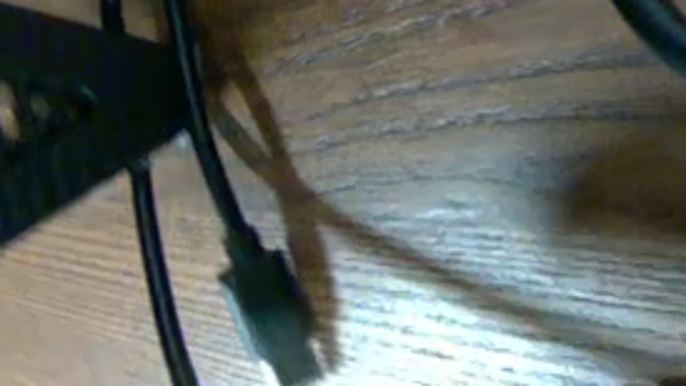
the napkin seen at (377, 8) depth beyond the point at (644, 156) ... no napkin in view
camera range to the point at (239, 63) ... 13.3 cm
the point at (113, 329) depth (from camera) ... 18.7 cm
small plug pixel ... (274, 312)
